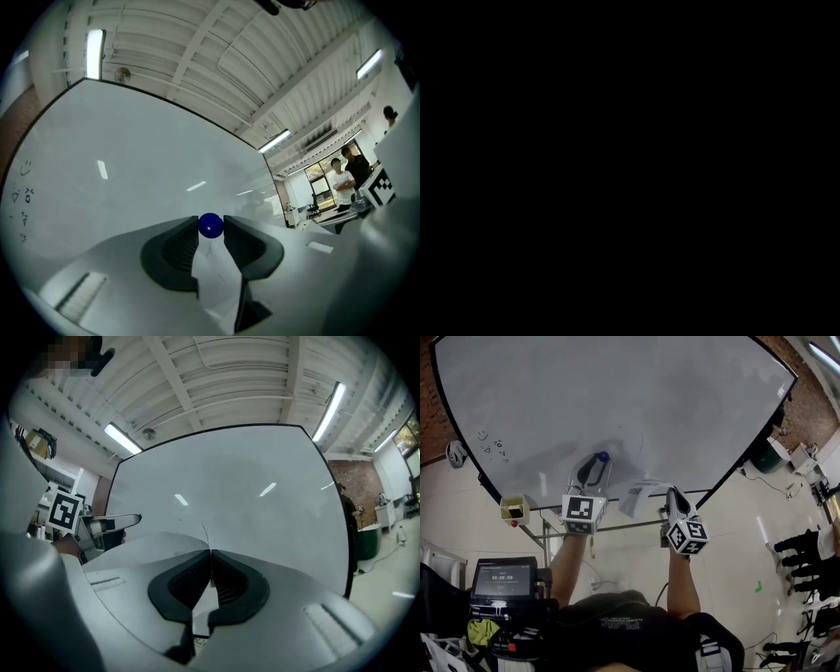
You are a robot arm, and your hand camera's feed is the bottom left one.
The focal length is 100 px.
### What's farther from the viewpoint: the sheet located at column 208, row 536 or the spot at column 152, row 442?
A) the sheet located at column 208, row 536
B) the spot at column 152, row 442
B)

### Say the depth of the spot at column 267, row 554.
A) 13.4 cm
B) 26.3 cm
B)

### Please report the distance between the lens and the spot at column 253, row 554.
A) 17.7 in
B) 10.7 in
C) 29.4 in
B)

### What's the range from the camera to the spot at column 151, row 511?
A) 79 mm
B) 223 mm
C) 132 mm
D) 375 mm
D)

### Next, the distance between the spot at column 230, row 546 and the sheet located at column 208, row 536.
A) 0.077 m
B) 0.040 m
A)

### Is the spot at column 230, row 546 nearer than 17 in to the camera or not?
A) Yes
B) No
A)

